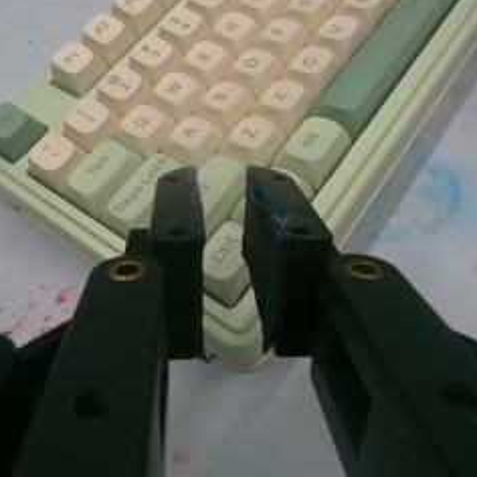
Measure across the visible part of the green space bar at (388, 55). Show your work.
True size ≈ 1.7 cm
Edge pixels: (369, 41), (406, 68)
Apparent size = √((406 - 369)² + (68 - 41)²) = 46 px
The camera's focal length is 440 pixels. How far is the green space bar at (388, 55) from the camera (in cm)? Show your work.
Distance = focal length × true size / apparent size = 440 × 1.7 / 46 = 16.3 cm
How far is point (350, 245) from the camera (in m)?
0.151
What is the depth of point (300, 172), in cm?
13.9
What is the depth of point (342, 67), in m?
0.159
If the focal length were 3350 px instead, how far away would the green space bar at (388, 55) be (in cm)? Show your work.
Distance = focal length × true size / apparent size = 3350 × 1.7 / 46 = 123.8 cm
